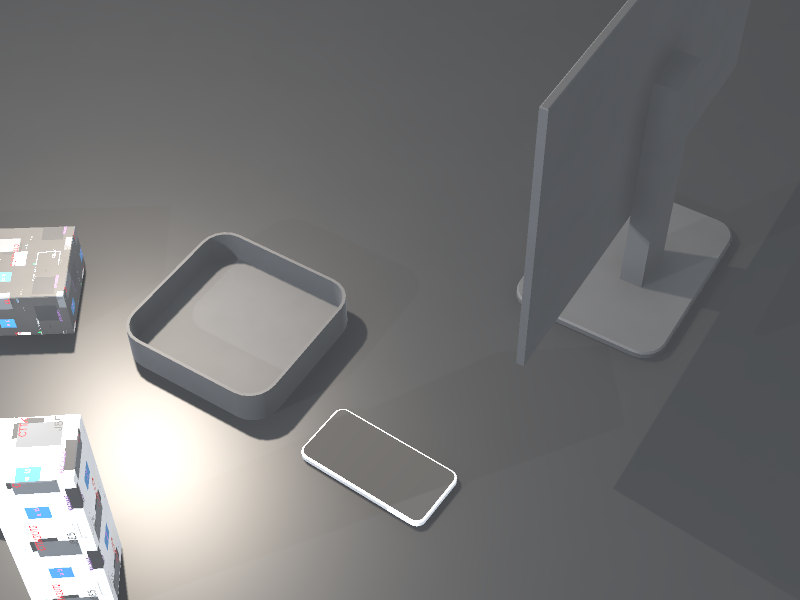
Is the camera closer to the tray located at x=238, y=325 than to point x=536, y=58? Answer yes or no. Yes
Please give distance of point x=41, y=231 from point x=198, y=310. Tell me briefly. ~0.19 metres
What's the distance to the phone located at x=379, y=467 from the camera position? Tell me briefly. About 1.31 metres.
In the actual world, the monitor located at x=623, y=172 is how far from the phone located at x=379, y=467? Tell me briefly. About 0.36 metres, straight-line.
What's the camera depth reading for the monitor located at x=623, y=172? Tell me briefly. The camera is 1.30 metres from the monitor located at x=623, y=172.
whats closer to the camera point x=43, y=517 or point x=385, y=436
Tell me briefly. point x=43, y=517
